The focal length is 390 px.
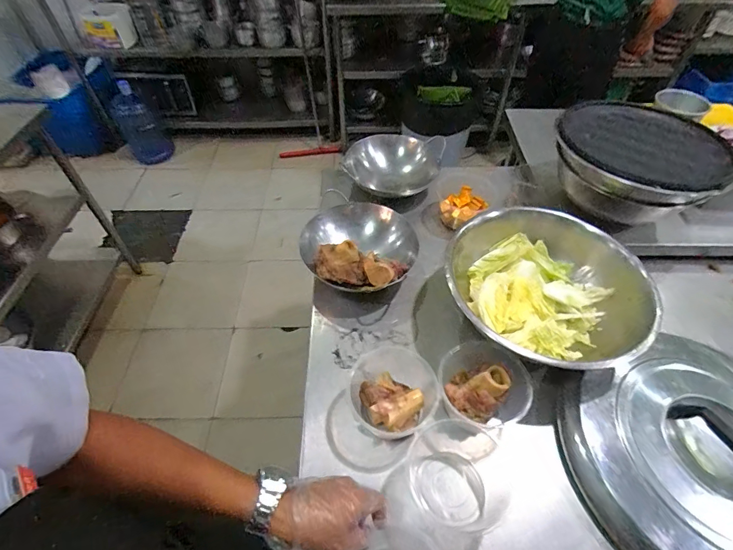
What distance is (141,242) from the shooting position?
2095 millimetres

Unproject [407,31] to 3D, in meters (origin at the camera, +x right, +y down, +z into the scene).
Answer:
(0.215, -1.267, 2.011)

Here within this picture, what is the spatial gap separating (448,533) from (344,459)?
7.34 inches

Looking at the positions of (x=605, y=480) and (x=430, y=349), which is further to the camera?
(x=430, y=349)

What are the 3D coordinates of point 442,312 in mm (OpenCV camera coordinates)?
(156, 77, 801)

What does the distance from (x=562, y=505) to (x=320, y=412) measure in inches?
15.88

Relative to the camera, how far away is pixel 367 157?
1.061m

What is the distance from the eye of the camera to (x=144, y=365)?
1.628 metres

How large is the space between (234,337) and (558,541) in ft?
4.817

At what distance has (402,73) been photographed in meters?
2.226

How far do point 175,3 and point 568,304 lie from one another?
2539mm

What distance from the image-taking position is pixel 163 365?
5.370 feet

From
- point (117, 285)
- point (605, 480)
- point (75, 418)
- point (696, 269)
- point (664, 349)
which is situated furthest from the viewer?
point (117, 285)

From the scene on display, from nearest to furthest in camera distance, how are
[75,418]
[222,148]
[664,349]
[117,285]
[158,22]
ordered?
1. [75,418]
2. [664,349]
3. [117,285]
4. [158,22]
5. [222,148]

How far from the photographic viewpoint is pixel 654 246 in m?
0.879

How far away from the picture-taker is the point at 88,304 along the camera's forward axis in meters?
1.775

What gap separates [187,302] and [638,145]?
1819mm

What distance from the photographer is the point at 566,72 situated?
1.829 meters

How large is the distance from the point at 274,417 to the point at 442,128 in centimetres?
194.8

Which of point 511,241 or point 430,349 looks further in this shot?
point 511,241

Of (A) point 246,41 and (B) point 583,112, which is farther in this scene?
(A) point 246,41

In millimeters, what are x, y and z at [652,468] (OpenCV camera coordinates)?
(424, 288, 574)

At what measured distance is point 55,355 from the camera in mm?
365
